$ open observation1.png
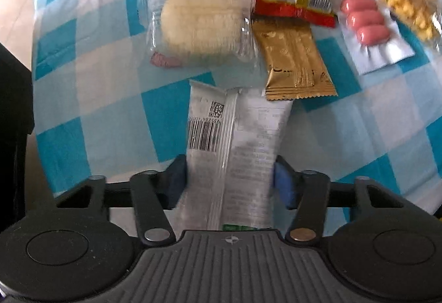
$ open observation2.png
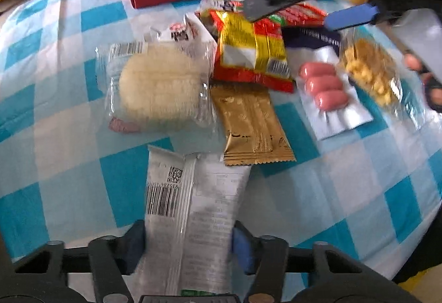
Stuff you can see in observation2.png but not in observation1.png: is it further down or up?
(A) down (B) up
B
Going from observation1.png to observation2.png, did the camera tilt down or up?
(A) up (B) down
A
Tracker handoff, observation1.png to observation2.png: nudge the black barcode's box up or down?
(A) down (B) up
A
